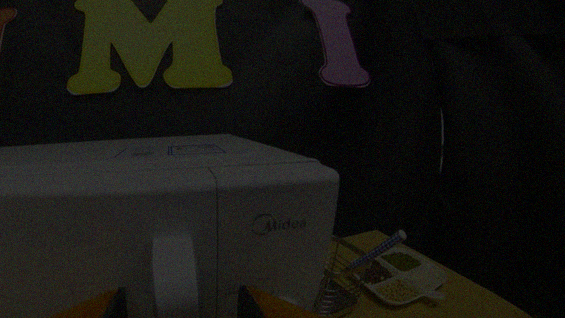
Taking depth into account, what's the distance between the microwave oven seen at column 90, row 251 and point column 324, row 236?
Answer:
They're about 128 mm apart.
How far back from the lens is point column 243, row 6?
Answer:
It's about 565 mm away.
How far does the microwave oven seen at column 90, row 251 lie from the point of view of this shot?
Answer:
The depth is 102 mm.
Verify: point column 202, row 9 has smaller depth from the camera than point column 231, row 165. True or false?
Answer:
False
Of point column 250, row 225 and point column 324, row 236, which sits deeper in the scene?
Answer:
Point column 324, row 236 is the farther one.
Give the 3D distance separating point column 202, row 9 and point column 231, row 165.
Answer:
Close to 557 mm.
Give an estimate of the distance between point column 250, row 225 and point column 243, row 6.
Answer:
Best guess: 622 mm.
